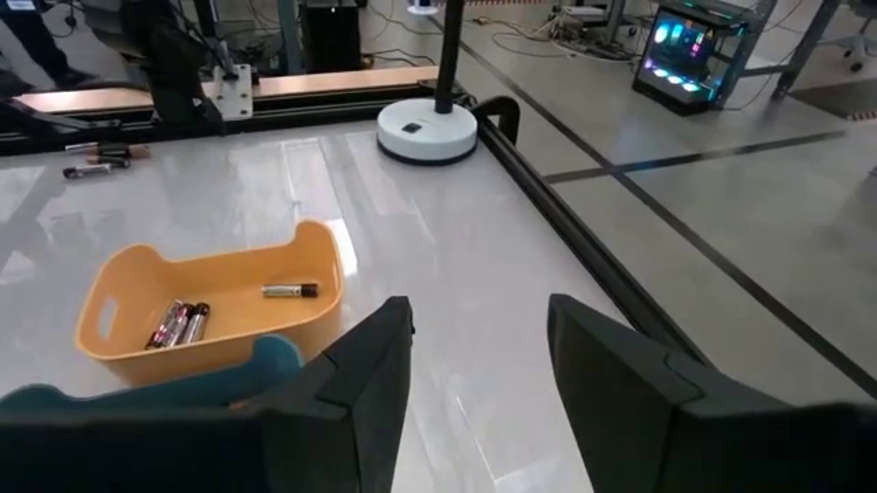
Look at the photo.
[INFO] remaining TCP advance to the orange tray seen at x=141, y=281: 19.2 cm.
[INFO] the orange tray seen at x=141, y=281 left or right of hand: Left.
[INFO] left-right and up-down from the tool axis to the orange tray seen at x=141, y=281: 22.4 cm to the left, 8.1 cm down.
